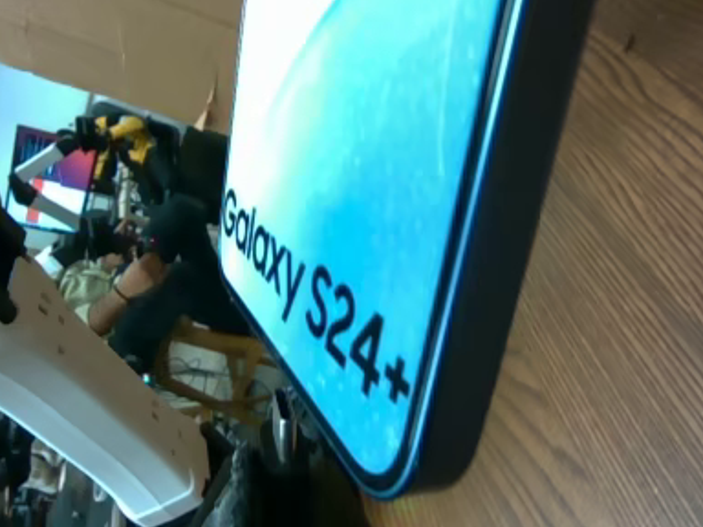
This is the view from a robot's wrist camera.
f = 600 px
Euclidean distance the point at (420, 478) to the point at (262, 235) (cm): 5
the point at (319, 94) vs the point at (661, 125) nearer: point at (319, 94)
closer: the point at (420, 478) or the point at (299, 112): point at (420, 478)
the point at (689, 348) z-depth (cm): 28
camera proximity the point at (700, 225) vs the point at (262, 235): point at (262, 235)
